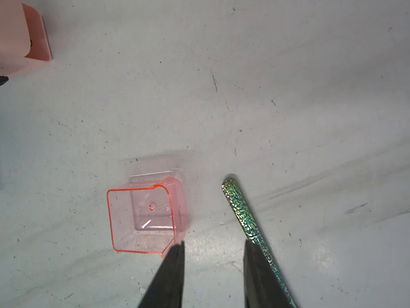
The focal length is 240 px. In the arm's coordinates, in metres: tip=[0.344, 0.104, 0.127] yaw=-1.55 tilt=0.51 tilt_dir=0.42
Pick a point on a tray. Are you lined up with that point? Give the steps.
Tray: pixel (147, 217)
Where the gripper would land: (244, 185)
Offset right in the picture: about -0.093 m
Offset up in the picture: about -0.034 m
Picture right, in the arm's axes = (cos(yaw), sin(yaw)) = (cos(-1.55), sin(-1.55)) = (0.021, -1.000)
Picture up, in the arm's axes = (-sin(yaw), cos(yaw)) = (1.000, 0.021)
Move = offset right * picture right + offset up * picture up = -0.093 * (0.021, -1.000) + (-0.034) * (1.000, 0.021) = (-0.036, 0.092) m
New position = tip + move = (0.344, 0.104) + (-0.036, 0.092) = (0.308, 0.196) m
Length of the move = sqrt((-0.036)^2 + 0.092^2) = 0.099 m
Lined up (within 0.02 m)? 0.099 >= 0.02, so no
